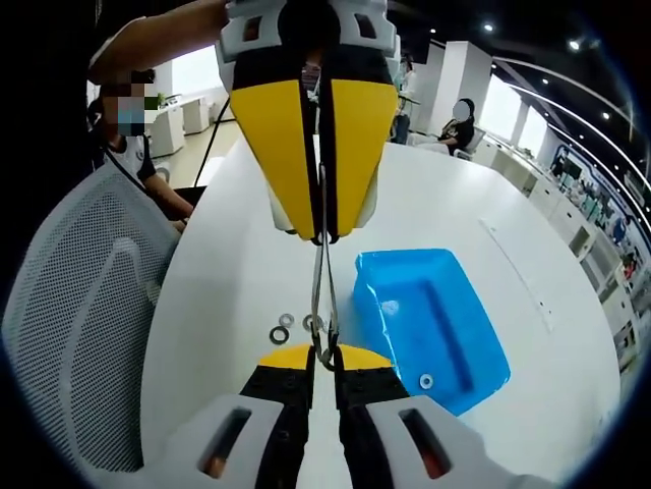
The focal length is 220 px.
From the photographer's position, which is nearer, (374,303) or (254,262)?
(374,303)

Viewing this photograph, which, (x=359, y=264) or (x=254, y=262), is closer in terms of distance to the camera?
(x=359, y=264)

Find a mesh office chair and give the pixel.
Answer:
(72,305)

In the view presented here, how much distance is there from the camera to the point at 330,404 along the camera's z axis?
0.149 m

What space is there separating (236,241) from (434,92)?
15.464 feet

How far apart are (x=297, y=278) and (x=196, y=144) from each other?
348.7cm

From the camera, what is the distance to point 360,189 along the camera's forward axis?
0.055m

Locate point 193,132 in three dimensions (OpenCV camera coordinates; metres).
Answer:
(-2.448, -2.130, 2.971)

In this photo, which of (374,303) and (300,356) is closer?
(300,356)

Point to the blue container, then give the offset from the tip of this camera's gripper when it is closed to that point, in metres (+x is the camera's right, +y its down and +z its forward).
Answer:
[436,320], offset (0.121, 0.019, 0.088)

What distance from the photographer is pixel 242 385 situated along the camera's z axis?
150mm

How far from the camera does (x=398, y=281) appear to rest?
241 millimetres

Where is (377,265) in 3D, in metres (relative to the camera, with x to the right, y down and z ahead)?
(0.051, 0.016, 0.215)

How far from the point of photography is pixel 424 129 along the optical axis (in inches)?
143.61

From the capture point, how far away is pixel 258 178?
39.8 centimetres

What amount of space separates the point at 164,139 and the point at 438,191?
3.434 m

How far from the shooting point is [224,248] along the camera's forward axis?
26.1cm

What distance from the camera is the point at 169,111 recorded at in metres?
1.912

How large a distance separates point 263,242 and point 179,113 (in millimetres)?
3555
